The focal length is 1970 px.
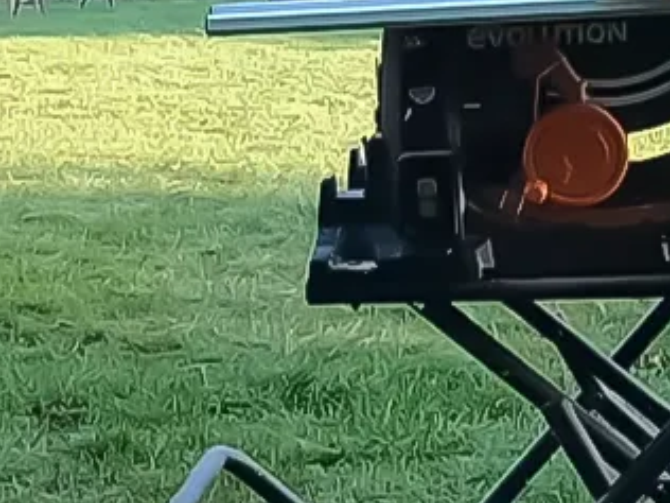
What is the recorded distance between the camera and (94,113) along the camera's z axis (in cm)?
731

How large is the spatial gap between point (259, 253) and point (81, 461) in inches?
66.7

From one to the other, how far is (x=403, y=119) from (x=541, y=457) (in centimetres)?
66

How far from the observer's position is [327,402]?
331cm

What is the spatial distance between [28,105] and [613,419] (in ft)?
18.8

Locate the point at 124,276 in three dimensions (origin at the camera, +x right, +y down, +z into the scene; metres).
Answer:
(-0.47, 0.06, 4.42)

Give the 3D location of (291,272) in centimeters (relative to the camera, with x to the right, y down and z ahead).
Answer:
(-10, 5, 445)

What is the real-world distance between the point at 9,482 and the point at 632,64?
4.83 ft

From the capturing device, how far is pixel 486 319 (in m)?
3.84

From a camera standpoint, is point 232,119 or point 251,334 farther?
point 232,119

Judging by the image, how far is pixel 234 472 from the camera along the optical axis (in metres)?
2.44

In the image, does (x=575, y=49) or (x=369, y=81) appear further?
(x=369, y=81)

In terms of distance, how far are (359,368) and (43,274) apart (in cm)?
117

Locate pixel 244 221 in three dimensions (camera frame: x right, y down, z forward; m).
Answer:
(-0.23, -0.08, 5.07)

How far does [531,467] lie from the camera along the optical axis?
230 cm

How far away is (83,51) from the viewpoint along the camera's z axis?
9.86 metres

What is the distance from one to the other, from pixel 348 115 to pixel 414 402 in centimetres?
385

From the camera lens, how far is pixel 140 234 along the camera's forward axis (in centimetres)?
490

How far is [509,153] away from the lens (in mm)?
1753

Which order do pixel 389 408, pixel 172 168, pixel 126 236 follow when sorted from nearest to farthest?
pixel 389 408 → pixel 126 236 → pixel 172 168

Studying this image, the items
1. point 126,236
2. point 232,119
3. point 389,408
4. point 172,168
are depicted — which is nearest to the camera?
point 389,408

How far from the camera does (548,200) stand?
5.58 feet

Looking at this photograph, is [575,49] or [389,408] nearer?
[575,49]
